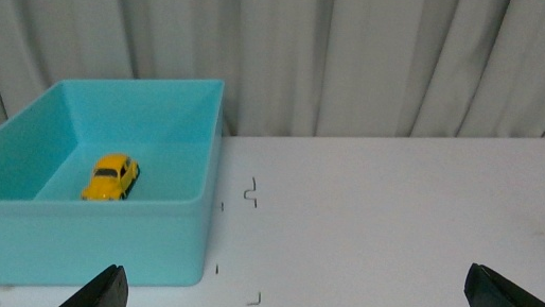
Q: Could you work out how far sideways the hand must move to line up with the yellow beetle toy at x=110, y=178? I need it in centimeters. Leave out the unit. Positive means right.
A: -17.4
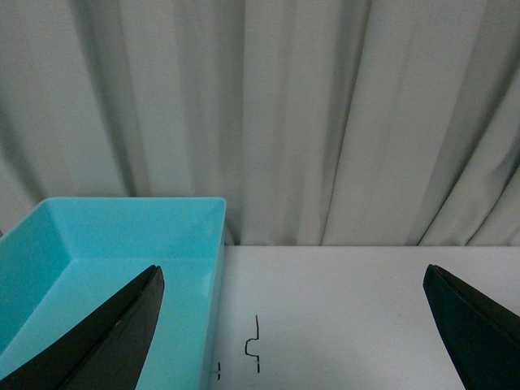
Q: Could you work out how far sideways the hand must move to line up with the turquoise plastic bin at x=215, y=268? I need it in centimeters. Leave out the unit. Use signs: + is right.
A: -5.5
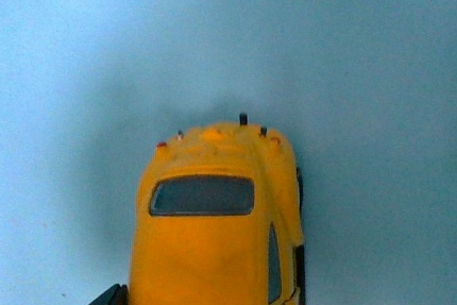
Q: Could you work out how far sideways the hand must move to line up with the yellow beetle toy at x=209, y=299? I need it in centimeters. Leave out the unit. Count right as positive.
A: -1.9
